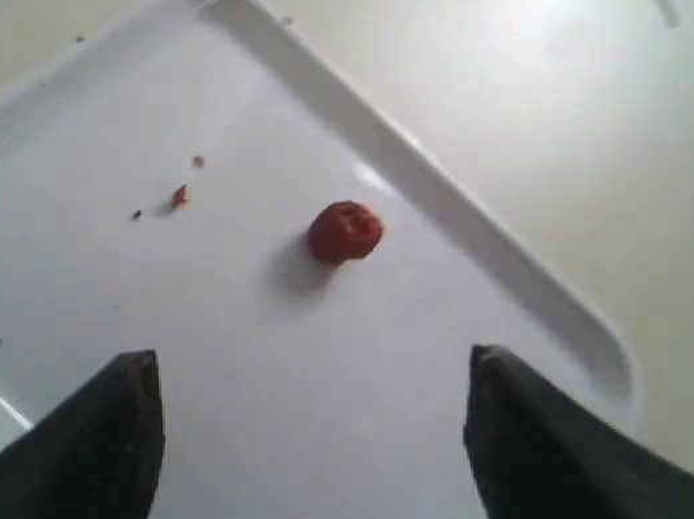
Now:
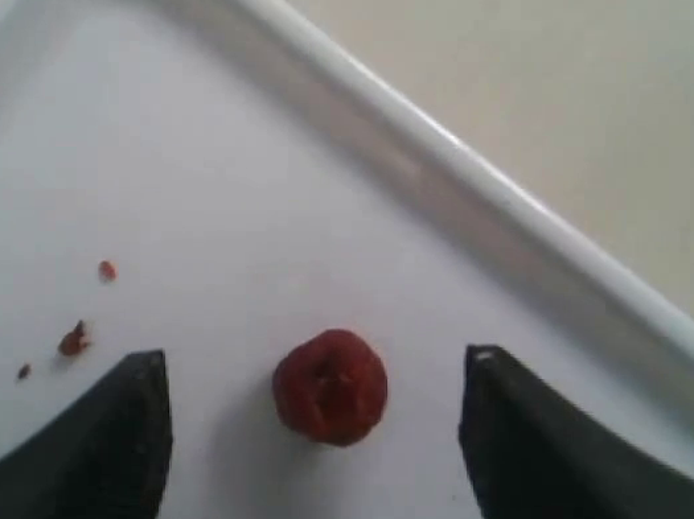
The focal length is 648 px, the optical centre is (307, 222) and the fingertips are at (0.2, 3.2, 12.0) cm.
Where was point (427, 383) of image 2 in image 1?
[397, 263]
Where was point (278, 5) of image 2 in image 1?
[311, 45]
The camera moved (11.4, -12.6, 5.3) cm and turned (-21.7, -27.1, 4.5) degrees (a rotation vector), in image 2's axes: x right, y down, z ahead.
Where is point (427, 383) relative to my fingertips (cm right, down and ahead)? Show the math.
Same point in image 1: (397, 263)
Lens distortion: small
Without the rotation = (397, 263) rotated by (21.7, 27.1, -4.5) degrees = (775, -38)
Shift in y = -38 − 383 = -421 px
Pixels from centre = -38 − 222 = -260 px
Depth = (focal length × move down − pixels from centre × move ahead) ÷ shift = (648 × (-12.6) − (-260) × 5.3) ÷ (-421) = (-8164.8 − (-1378)) ÷ (-421) = -6786.8 ÷ (-421) = 16.1 cm
Right of the camera = (x − centre x) × depth ÷ focal length = (427 − 307) × 16.1 ÷ 648 = 3.0 cm
Down from the camera = (y − centre y) × depth ÷ focal length = (383 − 222) × 16.1 ÷ 648 = 4.0 cm
Offset = (right, down, depth) − fingertips = (3.0, 4.0, 16.1) − (0.2, 3.2, 12.0) = (2.8, 0.8, 4.1) cm
Would the fingertips close on that exact spot? no
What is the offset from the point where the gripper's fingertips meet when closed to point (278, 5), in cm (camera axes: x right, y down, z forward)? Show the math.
Same point in image 1: (311, 45)
Lens distortion: small
Without the rotation = (311, 45) rotated by (21.7, 27.1, -4.5) degrees = (656, -337)
Shift in x = 656 − 278 = 378 px
Pixels from centre = 656 − 307 = 349 px
Depth = (focal length × move right − pixels from centre × move ahead) ÷ shift = (648 × 11.4 − 349 × 5.3) ÷ 378 = (7387.2 − 1849.7) ÷ 378 = 5537.5 ÷ 378 = 14.6 cm
Right of the camera = (x − centre x) × depth ÷ focal length = (278 − 307) × 14.6 ÷ 648 = -0.7 cm
Down from the camera = (y − centre y) × depth ÷ focal length = (5 − 222) × 14.6 ÷ 648 = -4.9 cm
Offset = (right, down, depth) − fingertips = (-0.7, -4.9, 14.6) − (0.2, 3.2, 12.0) = (-0.9, -8.1, 2.6) cm
Would the fingertips close on that exact spot? no
